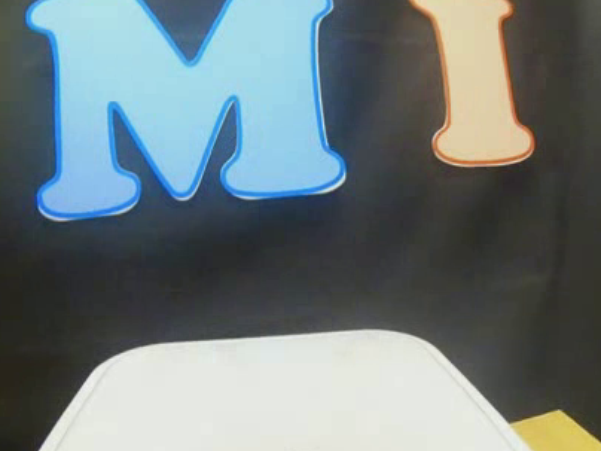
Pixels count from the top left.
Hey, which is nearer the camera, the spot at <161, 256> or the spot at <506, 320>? spot at <161, 256>
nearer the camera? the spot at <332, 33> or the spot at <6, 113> spot at <6, 113>
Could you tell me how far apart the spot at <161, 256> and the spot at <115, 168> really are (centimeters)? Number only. 11.9
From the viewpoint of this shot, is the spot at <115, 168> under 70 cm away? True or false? true
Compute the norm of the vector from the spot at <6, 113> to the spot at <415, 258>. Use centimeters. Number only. 51.8
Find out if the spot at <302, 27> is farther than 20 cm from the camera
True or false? true
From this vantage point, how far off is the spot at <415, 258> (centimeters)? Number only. 57.1
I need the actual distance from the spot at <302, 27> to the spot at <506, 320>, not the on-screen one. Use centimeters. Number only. 50.3
